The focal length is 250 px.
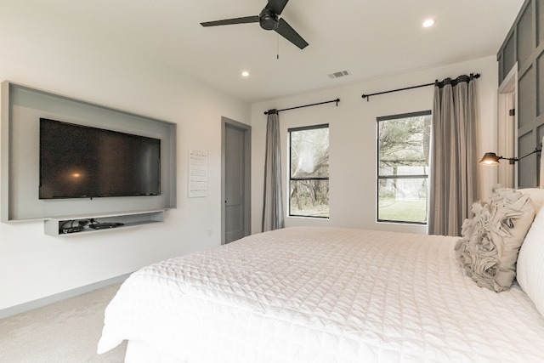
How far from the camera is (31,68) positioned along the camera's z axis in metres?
2.34

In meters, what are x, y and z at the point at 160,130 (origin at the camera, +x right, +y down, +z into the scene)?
(-1.56, -0.71, 3.47)

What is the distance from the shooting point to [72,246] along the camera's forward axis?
2604 millimetres

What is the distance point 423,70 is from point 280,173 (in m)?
2.72

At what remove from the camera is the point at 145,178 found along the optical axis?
129 inches

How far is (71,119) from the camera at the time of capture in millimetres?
2600

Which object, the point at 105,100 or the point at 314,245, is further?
the point at 105,100

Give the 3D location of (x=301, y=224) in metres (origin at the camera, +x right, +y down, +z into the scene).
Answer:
(0.54, 0.79, 4.56)

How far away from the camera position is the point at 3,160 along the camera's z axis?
2111 millimetres

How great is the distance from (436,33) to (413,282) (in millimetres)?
2929

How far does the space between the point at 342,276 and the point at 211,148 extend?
3477 mm

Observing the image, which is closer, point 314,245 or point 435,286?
point 435,286

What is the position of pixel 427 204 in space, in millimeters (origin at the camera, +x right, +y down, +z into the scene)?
(2244, 332, 3607)

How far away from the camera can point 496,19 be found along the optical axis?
8.30 ft

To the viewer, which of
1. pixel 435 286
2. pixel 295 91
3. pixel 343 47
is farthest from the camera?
pixel 295 91

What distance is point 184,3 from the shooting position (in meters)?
2.31

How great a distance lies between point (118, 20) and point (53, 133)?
131 centimetres

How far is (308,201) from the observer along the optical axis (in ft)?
15.0

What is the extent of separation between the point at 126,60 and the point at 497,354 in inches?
154

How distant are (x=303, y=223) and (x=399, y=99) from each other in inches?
100

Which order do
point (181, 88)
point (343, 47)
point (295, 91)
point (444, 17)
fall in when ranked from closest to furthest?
point (444, 17) → point (343, 47) → point (181, 88) → point (295, 91)

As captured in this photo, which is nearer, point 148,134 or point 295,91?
point 148,134

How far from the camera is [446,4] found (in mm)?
2318
